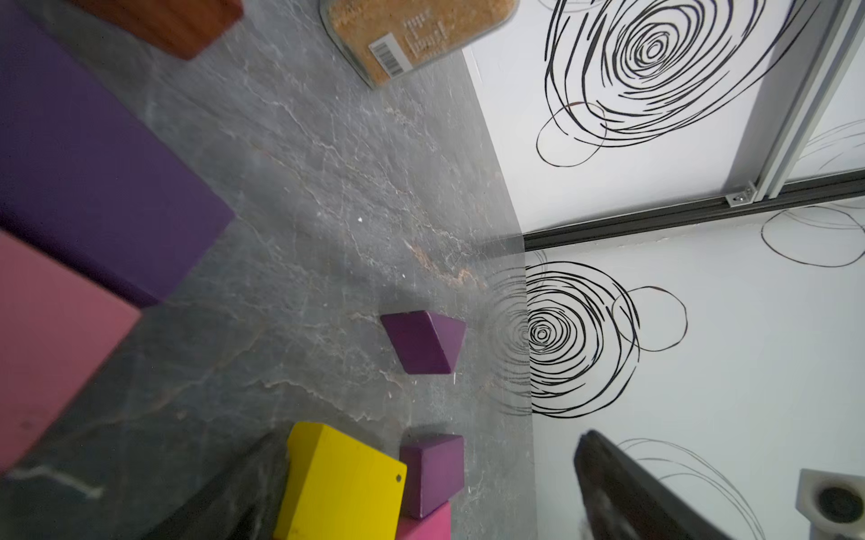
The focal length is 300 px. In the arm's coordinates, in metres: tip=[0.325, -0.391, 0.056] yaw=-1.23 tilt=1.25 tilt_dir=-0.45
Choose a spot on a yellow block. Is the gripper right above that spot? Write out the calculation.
Yellow block: pixel (343, 490)
Spot straight below the gripper: (344, 433)
Error right in the picture ≈ 0.000 m
Error up in the picture ≈ -0.017 m
Picture right, in the arm's axes = (cos(yaw), sin(yaw)) = (cos(-1.23), sin(-1.23)) = (0.334, -0.942)
Picture up, in the arm's axes = (-sin(yaw), cos(yaw)) = (0.942, 0.334)
Move = error right * picture right + error up * picture up = 0.000 * (0.334, -0.942) + (-0.017) * (0.942, 0.334) = (-0.016, -0.006) m
New position = tip + move = (0.325, -0.391) + (-0.016, -0.006) = (0.309, -0.397) m
Distance to move = sqrt((-0.016)^2 + (-0.006)^2) = 0.017 m
Lined up (within 0.02 m)? 0.017 < 0.02, so yes
